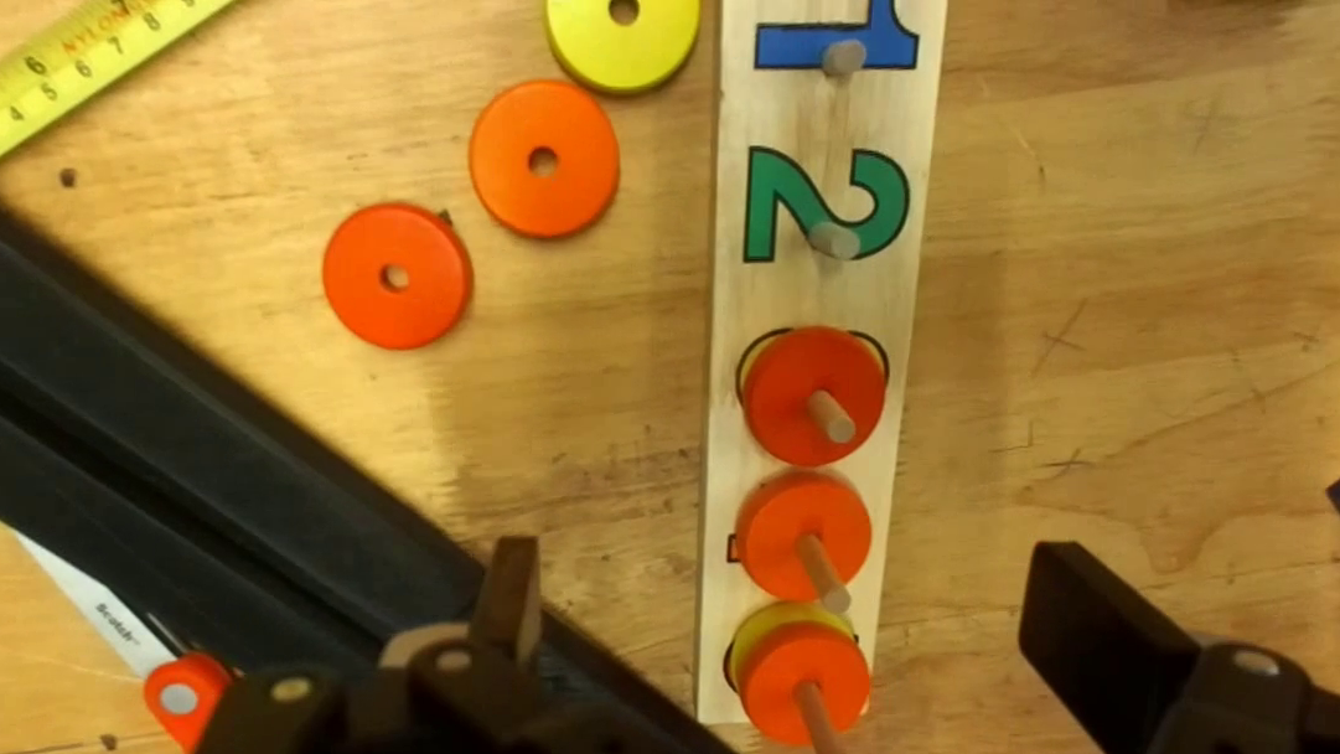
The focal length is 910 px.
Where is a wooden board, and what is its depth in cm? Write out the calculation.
Position in the image: (810, 295)
Opposite edges: (709, 371), (905, 380)
Size in the image = sqrt((905 - 709)^2 + (380 - 371)^2) = 196 px
True size: about 5.4 cm
Depth = focal length * true size / size in the image = 910 * 5.4 / 196 = 25.1 cm
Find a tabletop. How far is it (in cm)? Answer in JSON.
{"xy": [1132, 284], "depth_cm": 25.2}
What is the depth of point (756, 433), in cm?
23.7
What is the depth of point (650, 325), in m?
0.25
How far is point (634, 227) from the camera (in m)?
0.24
